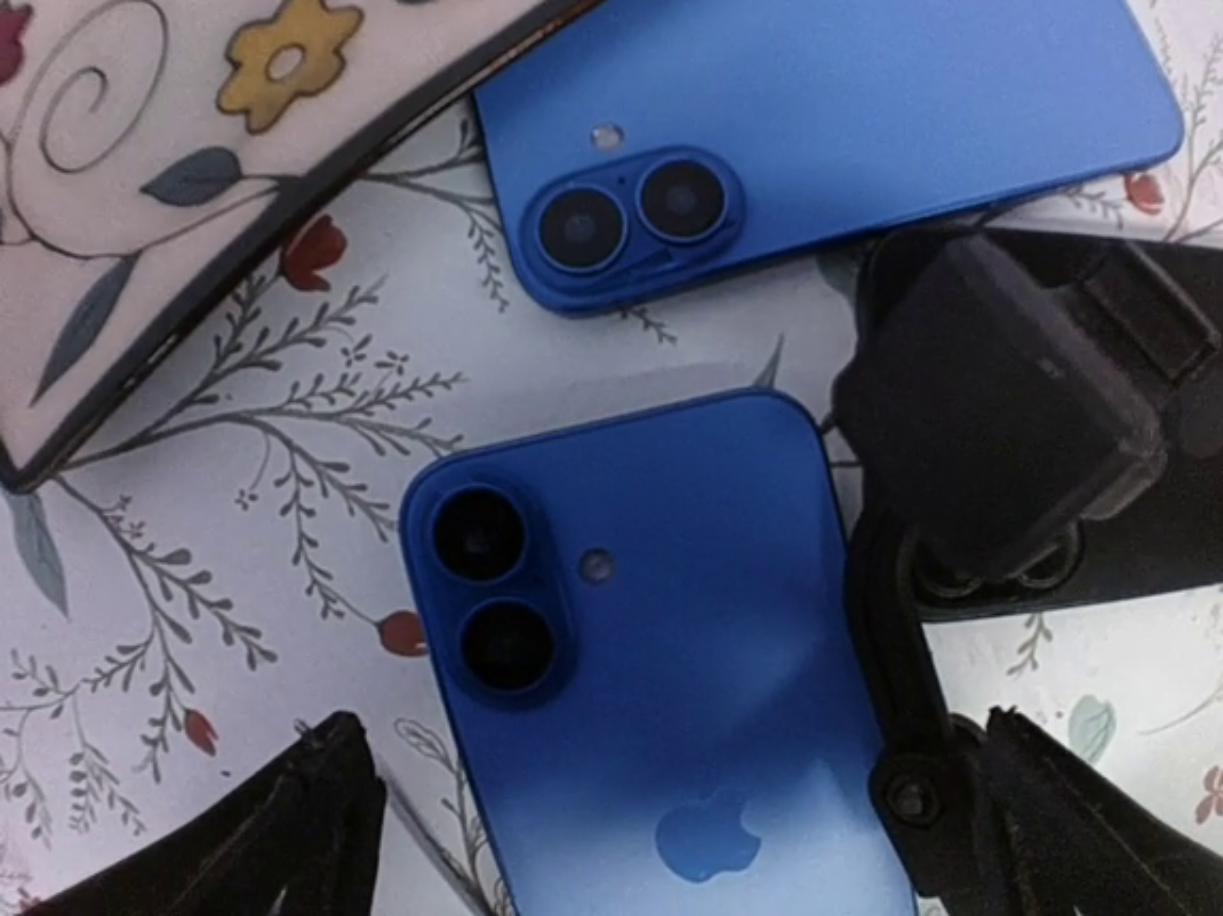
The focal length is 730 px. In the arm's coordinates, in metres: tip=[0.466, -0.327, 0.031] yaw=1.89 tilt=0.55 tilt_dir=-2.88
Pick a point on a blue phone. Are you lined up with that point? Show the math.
Blue phone: at (627, 580)
Spot straight below the gripper: (674, 728)
Gap right in the image ≈ -0.007 m
Gap up in the image ≈ 0.024 m
Image right, in the arm's axes = (cos(yaw), sin(yaw)) = (cos(1.89), sin(1.89)) = (-0.314, 0.949)
Image up, in the arm's axes = (-sin(yaw), cos(yaw)) = (-0.949, -0.314)
Move = gap right × image right + gap up × image up = -0.007 × (-0.314, 0.949) + 0.024 × (-0.949, -0.314) = (-0.021, -0.014) m
Target = tip + move = (0.466, -0.327) + (-0.021, -0.014) = (0.445, -0.341) m
Length of the move = √((-0.021)² + (-0.014)²) = 0.025 m
Lined up (within 0.02 m)? 0.025 ≥ 0.02, so no
